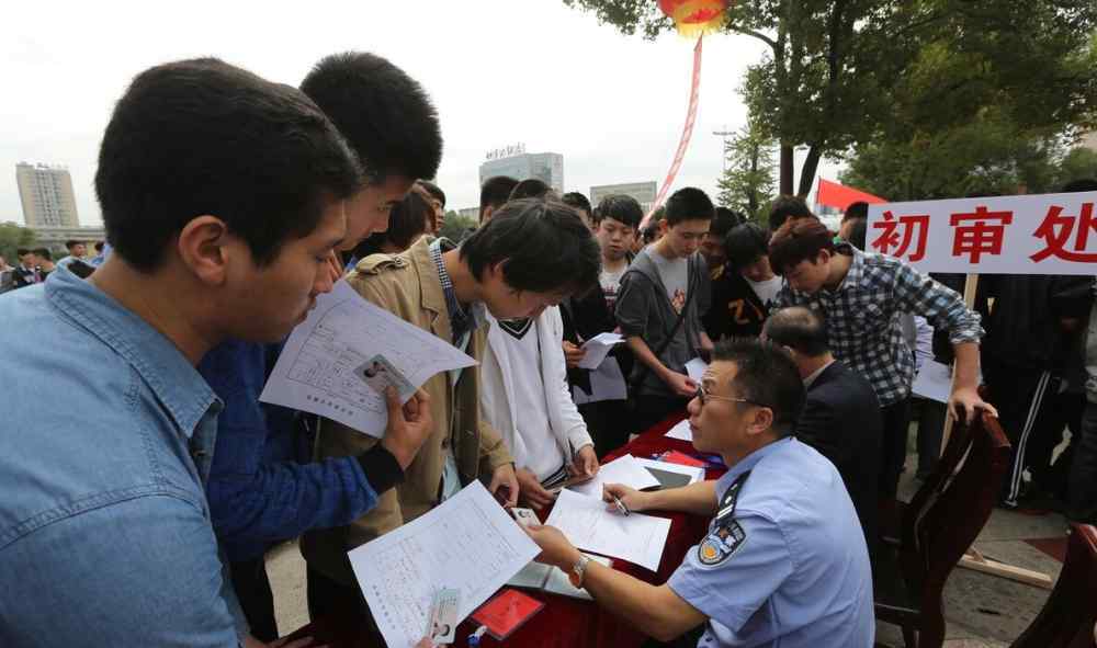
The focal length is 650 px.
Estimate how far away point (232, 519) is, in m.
0.922
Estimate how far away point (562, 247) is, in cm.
132.4
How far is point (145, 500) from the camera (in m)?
0.595
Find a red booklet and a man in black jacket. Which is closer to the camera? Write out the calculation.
Red booklet: at (507, 613), depth ~ 118.2 cm
Man in black jacket: at (835, 409), depth ~ 172.5 cm
Compare the depths: 118.2 < 172.5
Closer: red booklet
